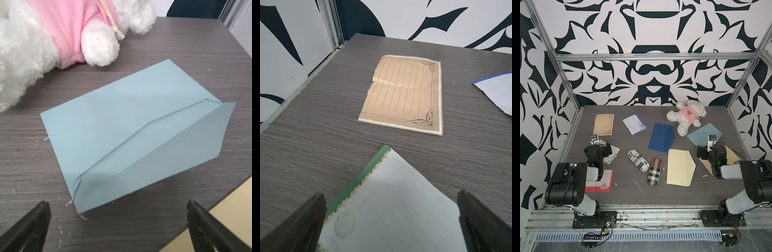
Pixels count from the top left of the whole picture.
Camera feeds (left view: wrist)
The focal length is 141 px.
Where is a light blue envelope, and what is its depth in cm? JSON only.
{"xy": [129, 133], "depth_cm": 16.3}
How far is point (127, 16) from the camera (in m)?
0.20
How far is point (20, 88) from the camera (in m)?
0.14
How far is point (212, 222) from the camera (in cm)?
7.3
